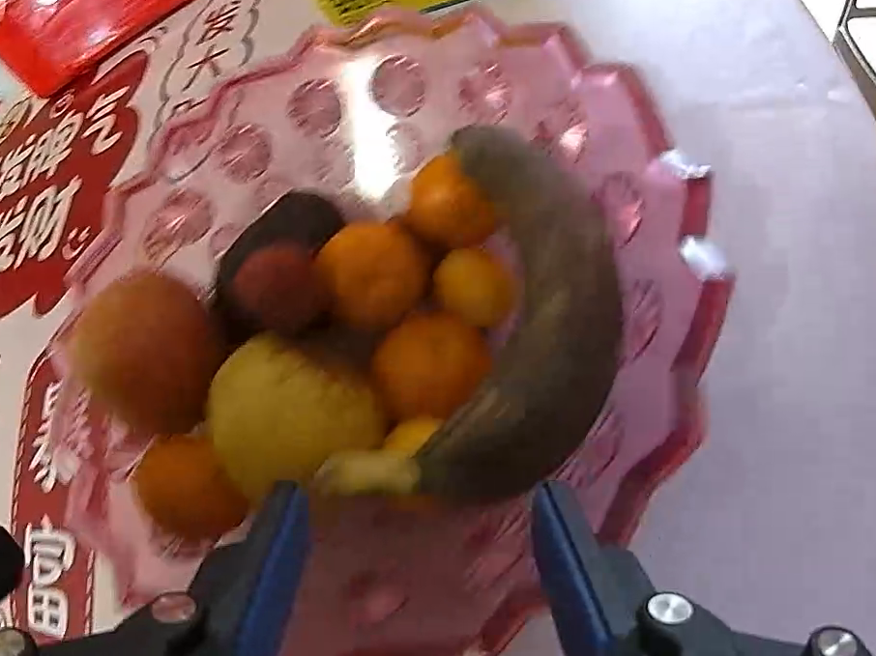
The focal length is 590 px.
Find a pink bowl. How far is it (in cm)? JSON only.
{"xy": [403, 589], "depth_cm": 17.6}
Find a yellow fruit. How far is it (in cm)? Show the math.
Pixel: (473, 284)
Opposite edges: (458, 315), (494, 255)
Apparent span = √((494 - 458)² + (315 - 255)²) = 70 px
True span ≈ 2.7 cm
Distance = focal length · true span / apparent span = 590 · 2.7 / 70 = 22.8 cm
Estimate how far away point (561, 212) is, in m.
0.179
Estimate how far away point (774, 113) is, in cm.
23.6
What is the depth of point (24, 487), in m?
0.316
